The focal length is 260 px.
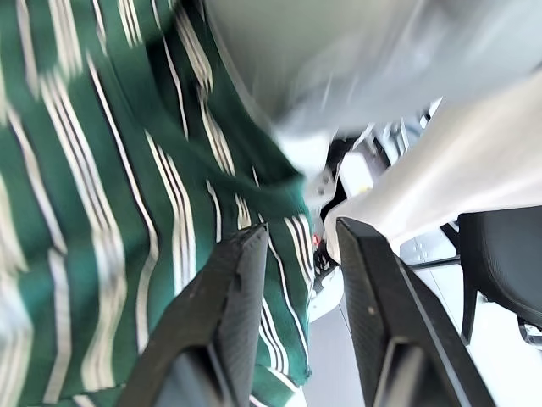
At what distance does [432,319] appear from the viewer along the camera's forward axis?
5.8 centimetres

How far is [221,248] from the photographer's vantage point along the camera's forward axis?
72 mm

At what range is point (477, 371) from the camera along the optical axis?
0.052m

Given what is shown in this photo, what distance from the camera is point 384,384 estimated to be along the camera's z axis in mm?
59

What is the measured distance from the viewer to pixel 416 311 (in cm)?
5.9

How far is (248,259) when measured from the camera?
0.074 meters

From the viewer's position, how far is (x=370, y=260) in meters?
0.067

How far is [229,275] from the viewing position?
65 mm

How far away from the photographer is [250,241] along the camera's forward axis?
7.7 centimetres

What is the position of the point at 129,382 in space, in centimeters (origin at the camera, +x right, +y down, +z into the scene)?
(-2.8, 3.1, 4.8)
